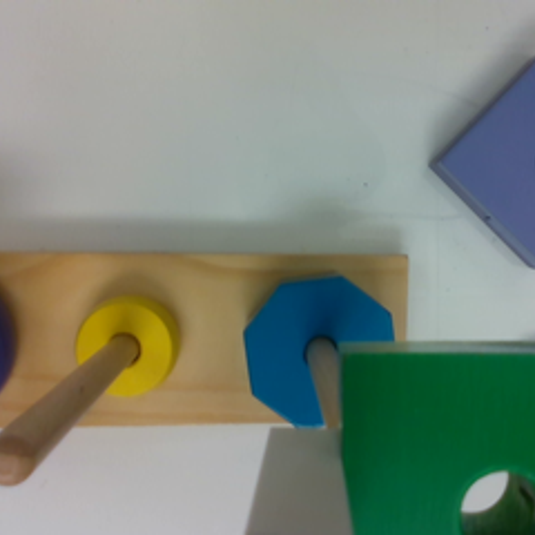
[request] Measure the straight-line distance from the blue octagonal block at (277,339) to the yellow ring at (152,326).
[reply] About 6.0 cm.
